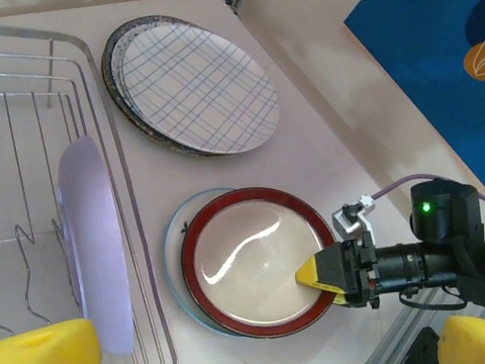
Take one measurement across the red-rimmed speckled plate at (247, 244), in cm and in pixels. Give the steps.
Actual span ≈ 19.6 cm
Edges: (257, 188), (257, 336)
Apparent span = 336 − 188 = 148 px
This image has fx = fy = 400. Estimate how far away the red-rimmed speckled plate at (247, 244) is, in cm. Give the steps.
Distance from the camera = focal length × actual span ÷ apparent span = 400 × 19.6 ÷ 148 = 53.0 cm
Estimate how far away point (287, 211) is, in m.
0.574
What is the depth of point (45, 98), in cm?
51.6
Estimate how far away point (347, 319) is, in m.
0.584
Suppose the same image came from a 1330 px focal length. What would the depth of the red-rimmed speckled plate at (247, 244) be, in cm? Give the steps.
Distance from the camera = focal length × actual span ÷ apparent span = 1330 × 19.6 ÷ 148 = 176.1 cm
